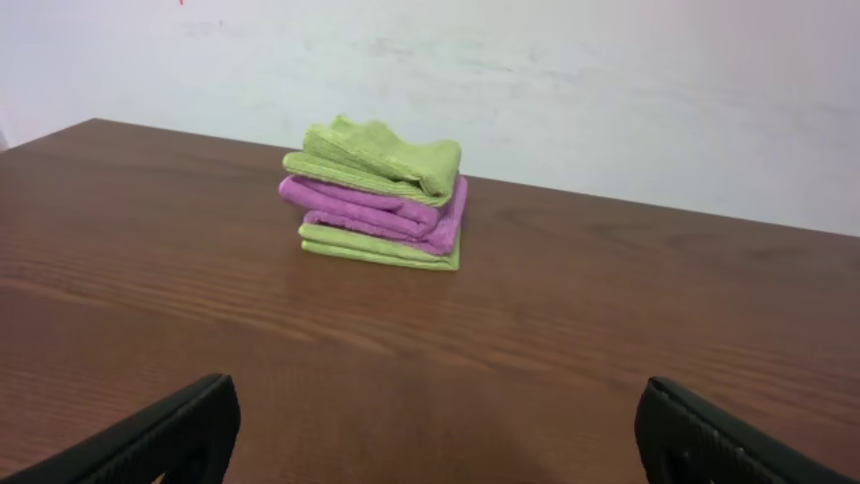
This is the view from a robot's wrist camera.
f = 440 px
- gap between jaw tips and the light green cloth seen at 356,156?
(1) 56.7 cm
(2) 32.0 cm
- (2) 32.0 cm
